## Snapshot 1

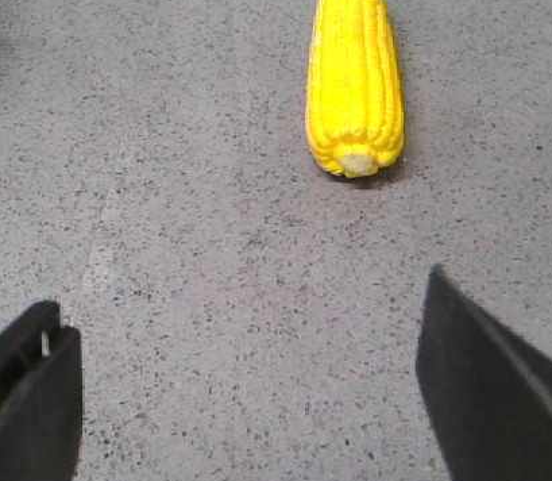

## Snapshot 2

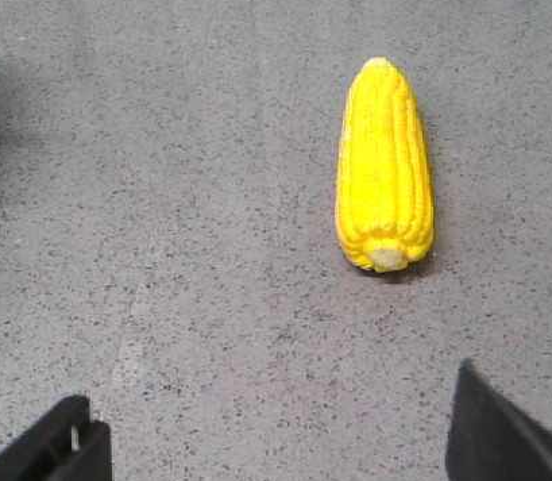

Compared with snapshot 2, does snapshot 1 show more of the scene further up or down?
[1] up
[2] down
[2] down
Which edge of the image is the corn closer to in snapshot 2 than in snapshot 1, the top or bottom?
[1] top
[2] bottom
[2] bottom
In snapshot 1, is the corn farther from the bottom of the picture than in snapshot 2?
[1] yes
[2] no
[1] yes
